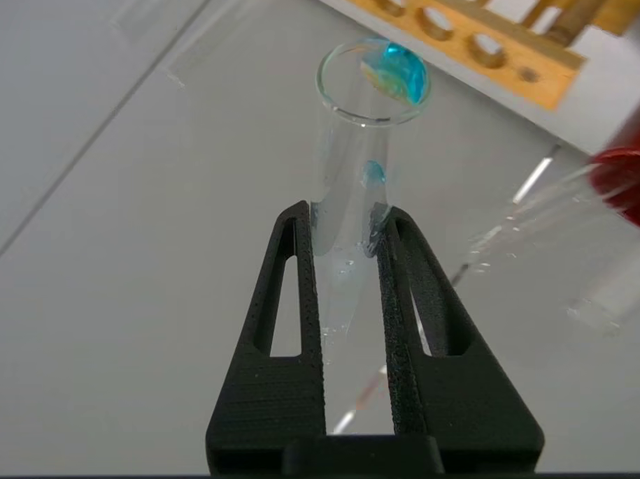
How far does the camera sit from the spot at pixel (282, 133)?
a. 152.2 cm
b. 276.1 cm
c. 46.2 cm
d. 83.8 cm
c.

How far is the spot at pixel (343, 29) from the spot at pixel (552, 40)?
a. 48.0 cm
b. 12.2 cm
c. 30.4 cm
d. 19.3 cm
c.

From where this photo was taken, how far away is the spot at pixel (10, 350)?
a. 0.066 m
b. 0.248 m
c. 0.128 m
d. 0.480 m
d.

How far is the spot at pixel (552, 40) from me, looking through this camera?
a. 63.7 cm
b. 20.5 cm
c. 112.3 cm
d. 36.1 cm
b.

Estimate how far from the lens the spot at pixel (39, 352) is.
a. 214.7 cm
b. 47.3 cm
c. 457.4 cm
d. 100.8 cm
b.

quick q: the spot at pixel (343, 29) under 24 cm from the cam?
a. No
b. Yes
a.

